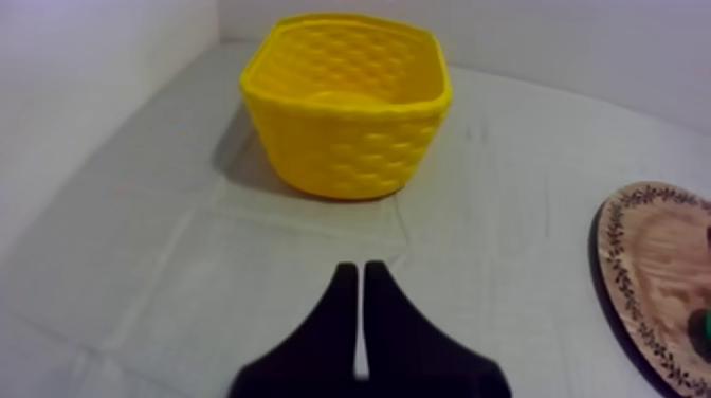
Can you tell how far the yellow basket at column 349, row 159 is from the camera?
Somewhere near 36.0 cm.
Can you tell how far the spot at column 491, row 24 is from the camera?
Somewhere near 60.3 cm.
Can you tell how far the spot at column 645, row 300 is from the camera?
Somewhere near 32.0 cm.
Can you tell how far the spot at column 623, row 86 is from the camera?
Somewhere near 59.8 cm.
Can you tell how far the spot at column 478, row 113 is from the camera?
Somewhere near 56.5 cm.
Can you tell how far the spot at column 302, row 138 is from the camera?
Somewhere near 34.5 cm.
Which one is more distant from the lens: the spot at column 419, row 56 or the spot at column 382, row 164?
The spot at column 419, row 56 is the farther one.
